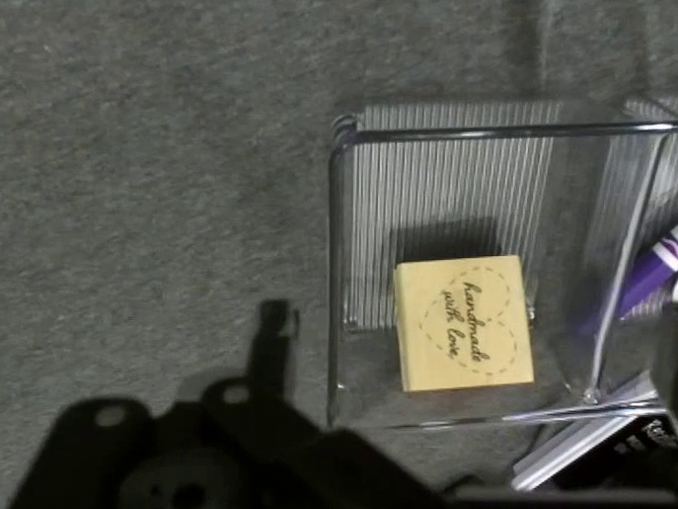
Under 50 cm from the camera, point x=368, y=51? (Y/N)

Y

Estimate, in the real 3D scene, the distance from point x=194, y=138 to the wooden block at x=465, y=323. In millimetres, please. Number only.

130

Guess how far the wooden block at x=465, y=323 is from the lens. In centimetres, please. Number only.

29.5

